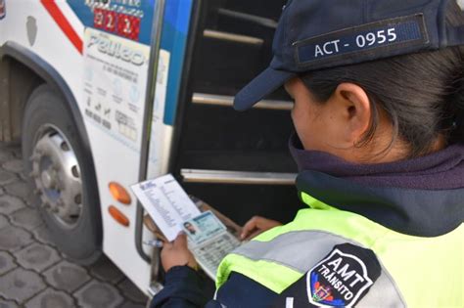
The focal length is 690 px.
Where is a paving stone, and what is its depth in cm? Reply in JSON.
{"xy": [67, 277], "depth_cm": 359.0}
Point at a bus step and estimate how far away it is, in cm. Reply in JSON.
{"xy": [237, 177], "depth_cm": 311.4}
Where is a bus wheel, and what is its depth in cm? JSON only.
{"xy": [61, 175], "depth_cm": 338.5}
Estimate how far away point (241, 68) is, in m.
3.362
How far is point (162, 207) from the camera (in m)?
2.724
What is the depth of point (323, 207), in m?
2.016
